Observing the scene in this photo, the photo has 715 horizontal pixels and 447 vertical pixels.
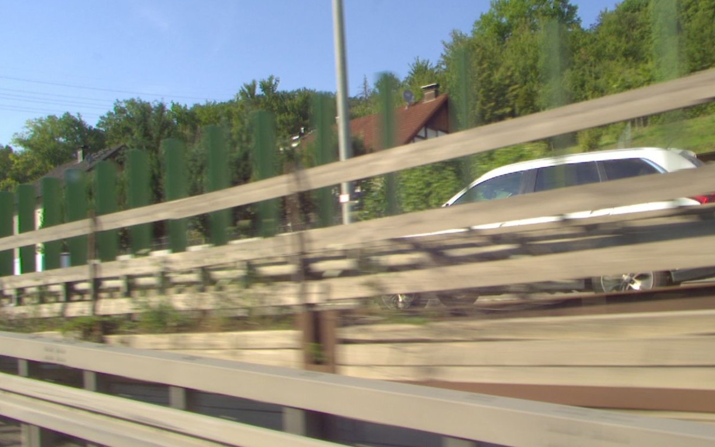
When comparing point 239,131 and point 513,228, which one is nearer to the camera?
point 513,228

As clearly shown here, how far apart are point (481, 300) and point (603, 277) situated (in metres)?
0.75

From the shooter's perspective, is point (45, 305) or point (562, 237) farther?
point (45, 305)

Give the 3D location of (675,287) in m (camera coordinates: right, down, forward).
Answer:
(1.61, 0.31, 2.73)

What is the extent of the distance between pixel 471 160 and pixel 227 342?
2.28m

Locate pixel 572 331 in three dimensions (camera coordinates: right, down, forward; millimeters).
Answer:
(1135, 543, 2890)

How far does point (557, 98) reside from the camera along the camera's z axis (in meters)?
3.41

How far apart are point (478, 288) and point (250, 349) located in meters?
1.86

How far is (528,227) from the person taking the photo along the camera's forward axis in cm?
355

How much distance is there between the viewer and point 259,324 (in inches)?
177

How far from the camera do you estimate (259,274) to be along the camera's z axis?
5.24m

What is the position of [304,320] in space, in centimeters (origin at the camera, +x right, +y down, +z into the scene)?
(-36, 64, 397)

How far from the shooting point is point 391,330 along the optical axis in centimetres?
355

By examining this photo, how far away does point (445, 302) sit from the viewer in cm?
362

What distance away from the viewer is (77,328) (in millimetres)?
5799

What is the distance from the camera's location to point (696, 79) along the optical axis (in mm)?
2804

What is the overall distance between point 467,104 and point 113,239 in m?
4.68

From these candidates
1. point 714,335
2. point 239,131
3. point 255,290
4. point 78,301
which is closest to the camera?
point 714,335

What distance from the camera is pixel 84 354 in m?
4.22

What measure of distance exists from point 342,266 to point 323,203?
0.51m

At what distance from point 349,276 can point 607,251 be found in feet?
6.91

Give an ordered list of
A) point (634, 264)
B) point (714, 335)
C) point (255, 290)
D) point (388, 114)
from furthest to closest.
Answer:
1. point (255, 290)
2. point (388, 114)
3. point (634, 264)
4. point (714, 335)

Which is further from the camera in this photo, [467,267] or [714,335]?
[467,267]
